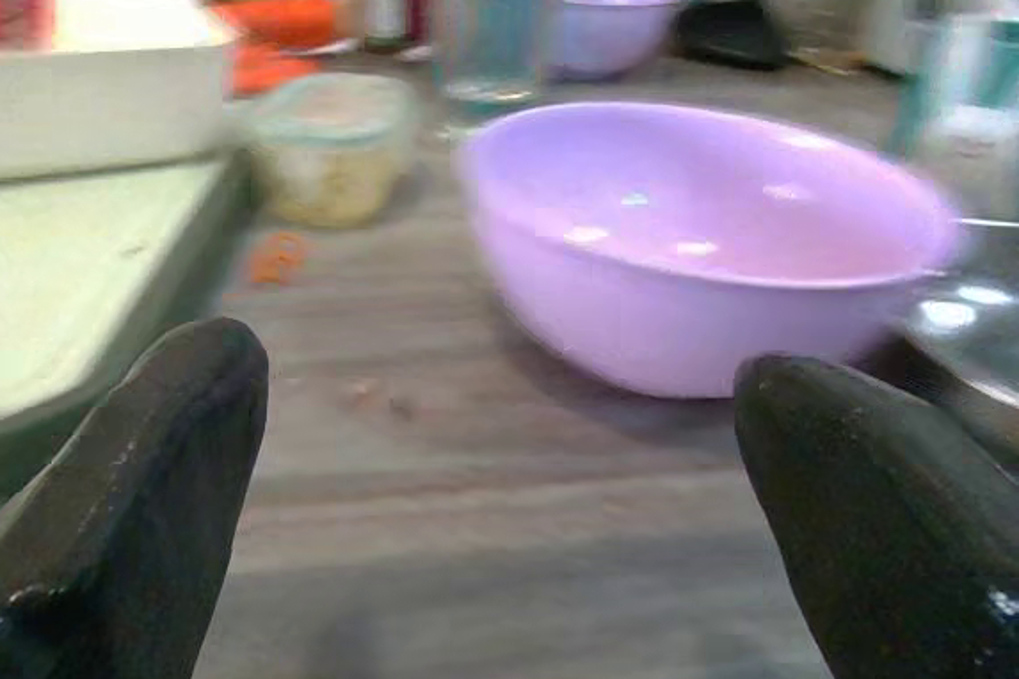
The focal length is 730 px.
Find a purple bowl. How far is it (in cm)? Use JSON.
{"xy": [710, 240], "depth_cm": 26.6}
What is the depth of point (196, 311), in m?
0.246
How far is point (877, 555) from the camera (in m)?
0.070
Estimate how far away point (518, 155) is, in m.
0.243
